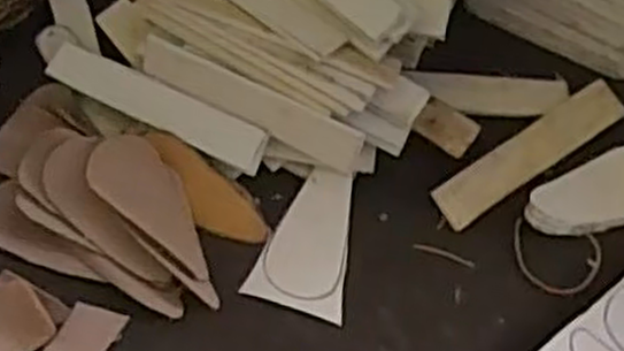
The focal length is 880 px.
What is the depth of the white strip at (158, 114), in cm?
40.1
